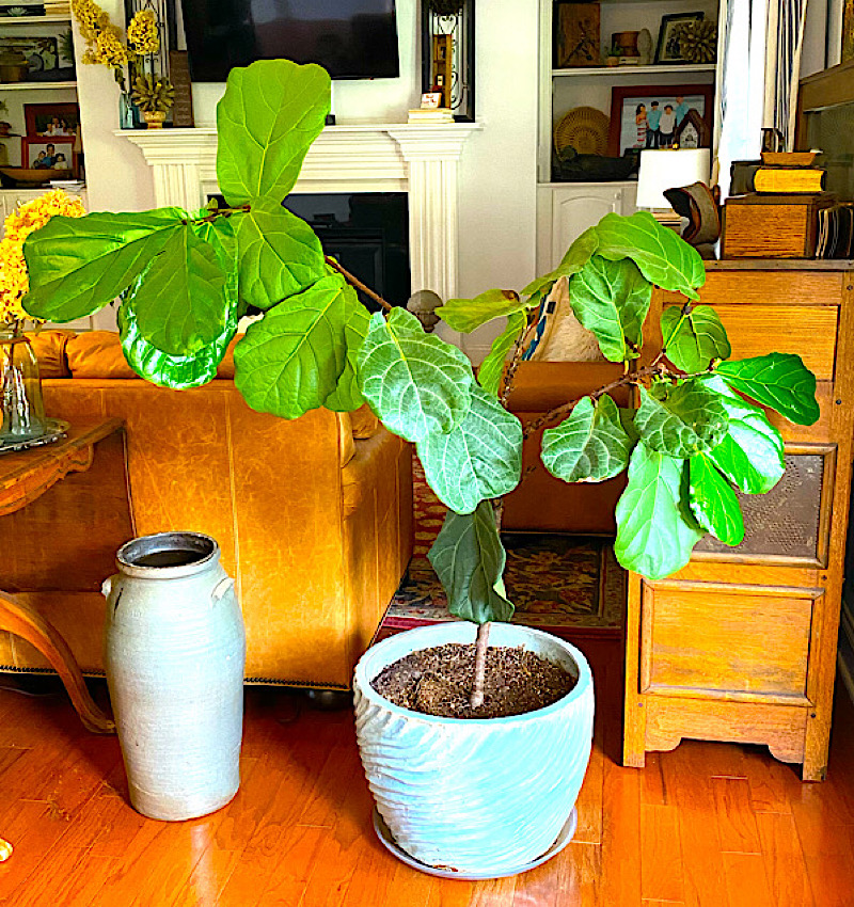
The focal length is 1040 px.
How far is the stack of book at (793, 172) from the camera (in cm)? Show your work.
Endpoints: (755, 172), (824, 172)
True size: about 13.2 cm
Apparent size = 824 - 755 = 69 px
Distance = focal length * true size / apparent size = 1040 * 13.2 / 69 = 199.0 cm
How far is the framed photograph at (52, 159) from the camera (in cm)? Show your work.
Endpoints: (21, 157), (76, 157)
True size: about 33.5 cm
Apparent size = 76 - 21 = 55 px
Distance = focal length * true size / apparent size = 1040 * 33.5 / 55 = 633.5 cm
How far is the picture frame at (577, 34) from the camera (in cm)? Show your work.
Endpoints: (577, 0), (577, 68)
True size: about 36.8 cm
Apparent size = 68 - 0 = 68 px
Distance = focal length * true size / apparent size = 1040 * 36.8 / 68 = 562.8 cm
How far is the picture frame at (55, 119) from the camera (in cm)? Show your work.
Endpoints: (24, 121), (79, 119)
True size: about 33.2 cm
Apparent size = sqrt((79 - 24)^2 + (121 - 119)^2) = 55 px
Distance = focal length * true size / apparent size = 1040 * 33.2 / 55 = 627.8 cm
